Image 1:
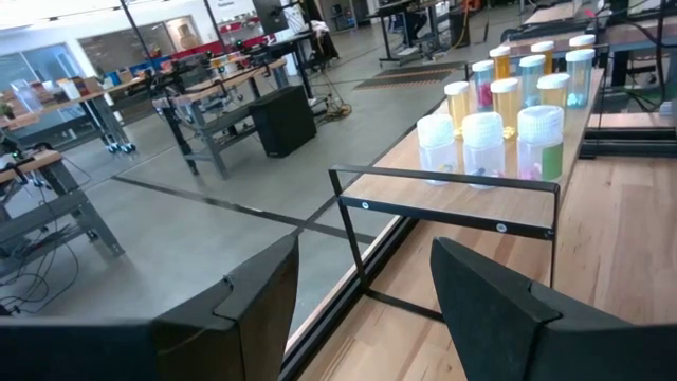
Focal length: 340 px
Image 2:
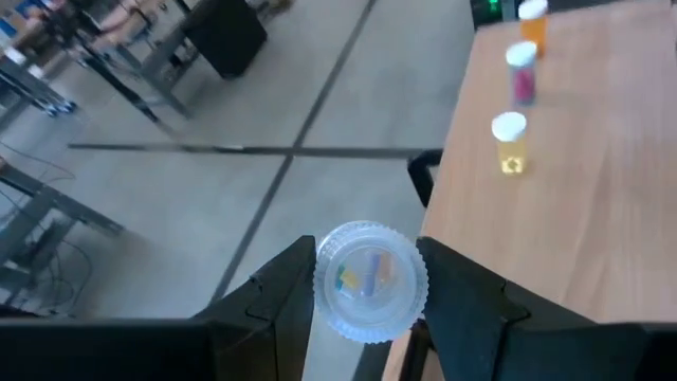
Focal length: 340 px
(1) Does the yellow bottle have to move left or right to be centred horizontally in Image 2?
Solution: left
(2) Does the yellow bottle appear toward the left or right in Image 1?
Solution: right
